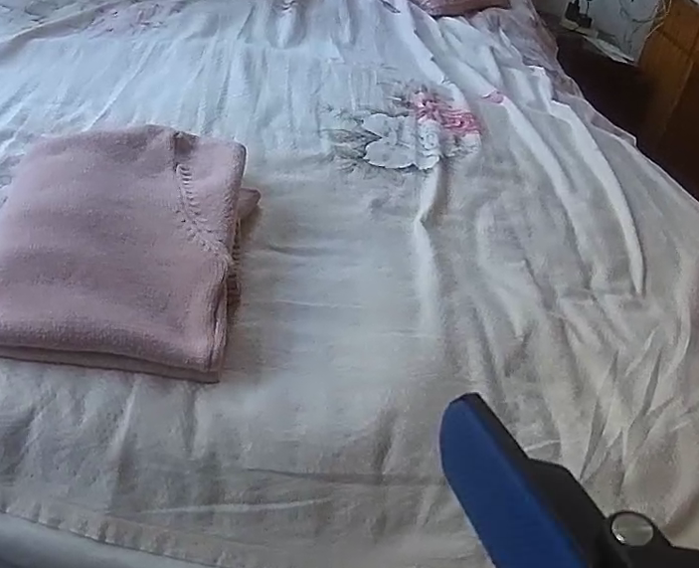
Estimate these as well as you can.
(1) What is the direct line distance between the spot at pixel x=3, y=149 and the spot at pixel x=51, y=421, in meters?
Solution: Around 0.363 meters
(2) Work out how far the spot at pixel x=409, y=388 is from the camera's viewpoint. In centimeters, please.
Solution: Around 51.4 centimeters
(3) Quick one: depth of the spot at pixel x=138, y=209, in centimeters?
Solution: Around 52.1 centimeters
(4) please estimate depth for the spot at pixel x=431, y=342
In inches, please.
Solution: Around 21.7 inches
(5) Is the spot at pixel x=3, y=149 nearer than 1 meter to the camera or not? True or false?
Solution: True
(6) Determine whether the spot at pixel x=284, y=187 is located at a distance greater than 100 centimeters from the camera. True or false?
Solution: False
